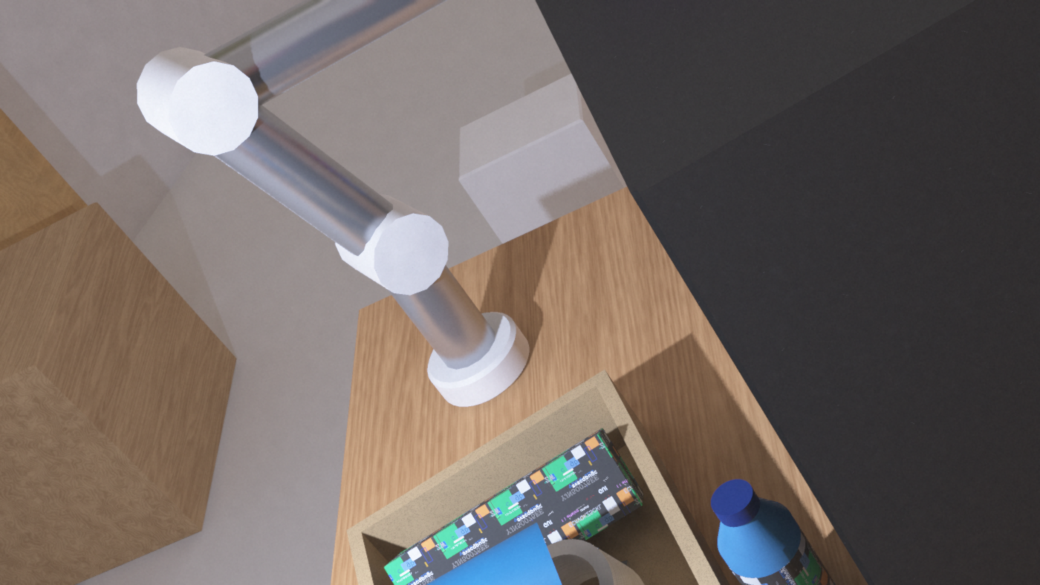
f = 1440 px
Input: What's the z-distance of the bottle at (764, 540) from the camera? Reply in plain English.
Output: The image puts the bottle at (764, 540) at a depth of 37.5 inches.
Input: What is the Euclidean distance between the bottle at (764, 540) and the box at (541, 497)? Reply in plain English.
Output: The straight-line distance between the bottle at (764, 540) and the box at (541, 497) is 8.8 inches.
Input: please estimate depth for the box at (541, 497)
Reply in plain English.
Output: From the lens, the box at (541, 497) is about 44.2 inches away.
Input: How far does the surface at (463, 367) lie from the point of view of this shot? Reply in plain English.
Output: The range from the camera to the surface at (463, 367) is 54.4 inches.
